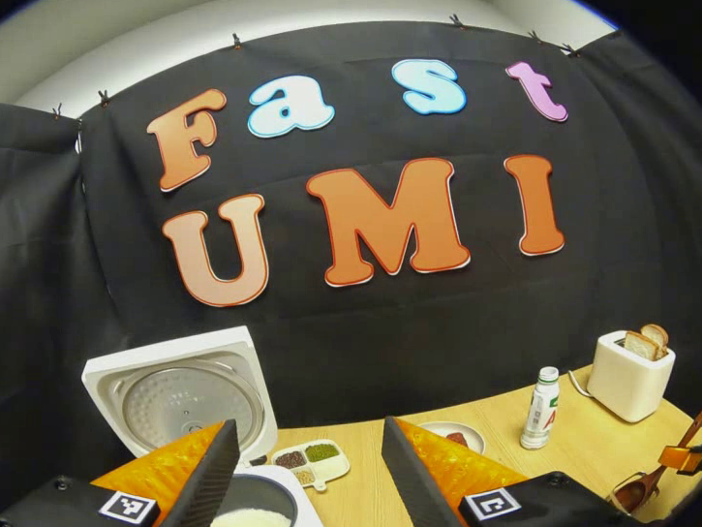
The distance between the camera and the bottle located at <539, 408> comes out to 16.9 inches.
From the viewpoint, the spot at pixel <77, 466> is farther than the spot at pixel <122, 418> by approximately 4.6 inches.
The plate located at <473, 441> lies at roughly 19.8 inches from the camera.
